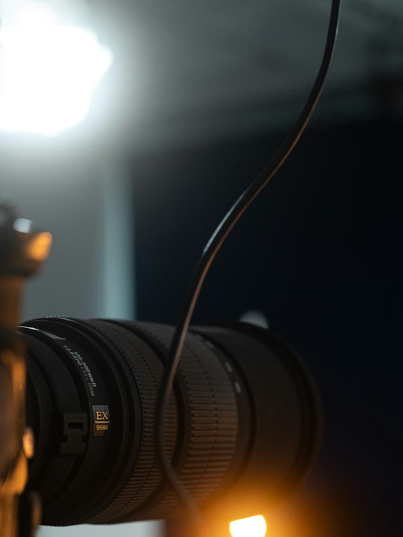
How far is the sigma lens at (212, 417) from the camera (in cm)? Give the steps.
Endpoints: (27, 421), (319, 421)
Real size ≈ 11.5 cm
Size in pixels = 319 − 27 = 292 px
Focal length ≈ 2000 px
Depth = focal length × real size / size in pixels = 2000 × 11.5 / 292 = 78.8 cm
